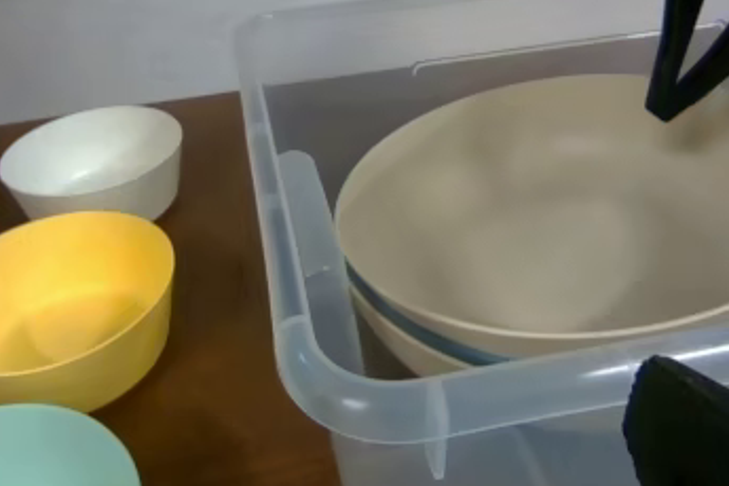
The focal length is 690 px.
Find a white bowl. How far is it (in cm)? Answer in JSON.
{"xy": [91, 161], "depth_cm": 50.0}
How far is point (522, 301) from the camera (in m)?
0.319
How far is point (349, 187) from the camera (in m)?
0.340
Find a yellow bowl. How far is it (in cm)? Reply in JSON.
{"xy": [45, 311], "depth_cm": 37.4}
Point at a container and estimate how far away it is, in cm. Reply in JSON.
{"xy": [425, 41], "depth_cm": 38.6}
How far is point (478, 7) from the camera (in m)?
0.382
